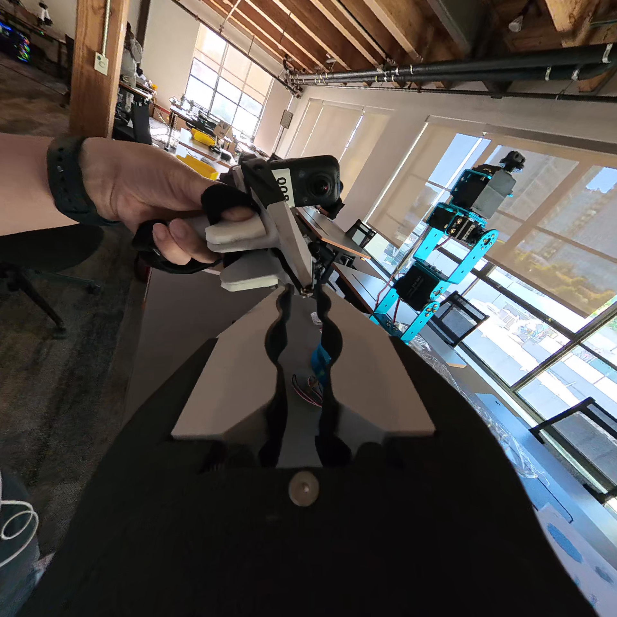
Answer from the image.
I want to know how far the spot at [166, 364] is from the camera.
Approx. 12.0 inches.
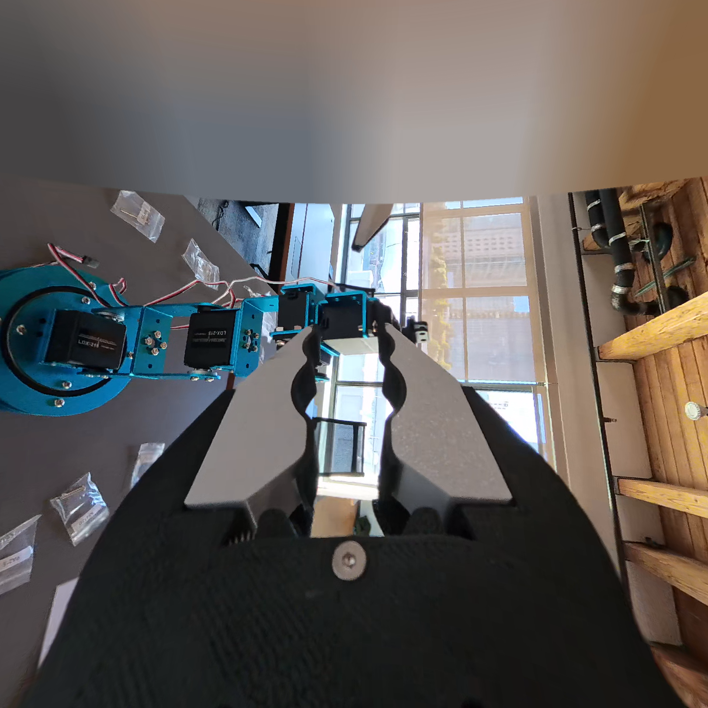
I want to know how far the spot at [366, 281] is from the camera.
Approx. 163.6 inches.
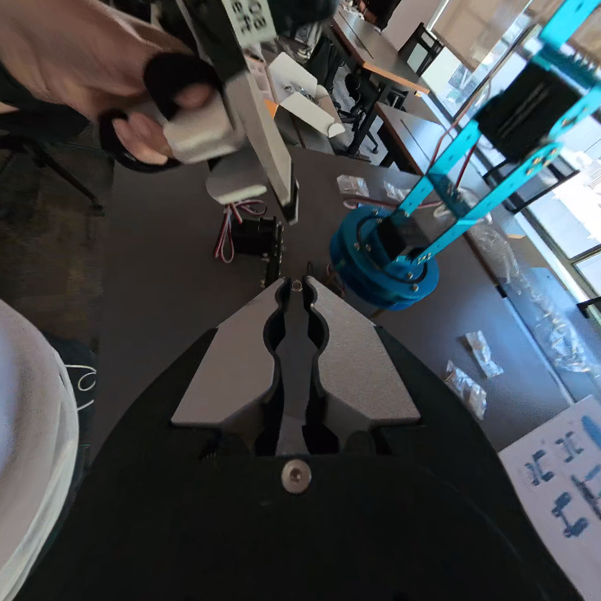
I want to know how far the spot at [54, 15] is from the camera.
Approx. 5.2 inches.
